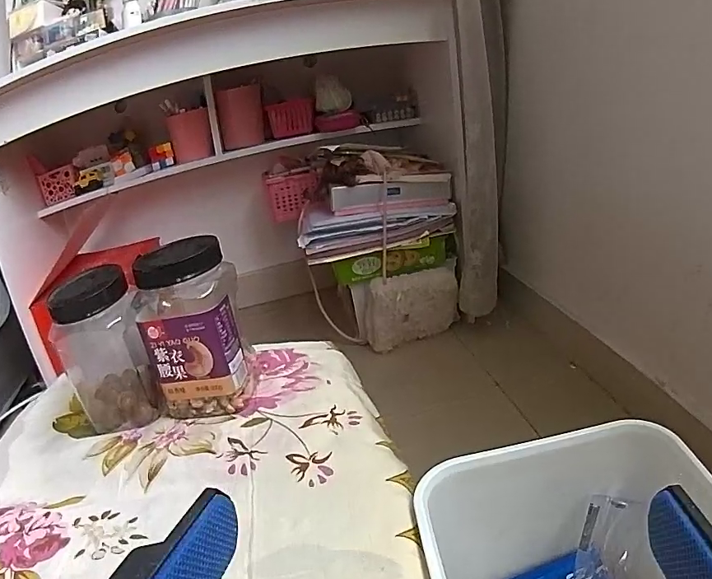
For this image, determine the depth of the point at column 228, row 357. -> roughly 47.9 cm
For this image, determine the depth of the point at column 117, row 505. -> roughly 39.4 cm
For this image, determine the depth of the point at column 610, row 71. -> roughly 65.3 cm
